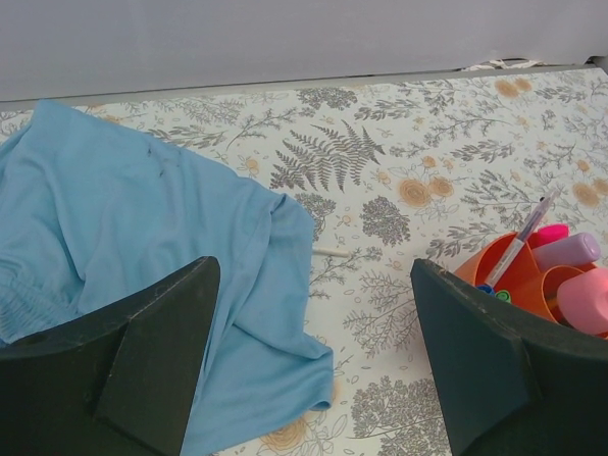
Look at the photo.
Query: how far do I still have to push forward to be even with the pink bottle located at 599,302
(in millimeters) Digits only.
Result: 48
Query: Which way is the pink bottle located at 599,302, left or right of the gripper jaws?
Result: right
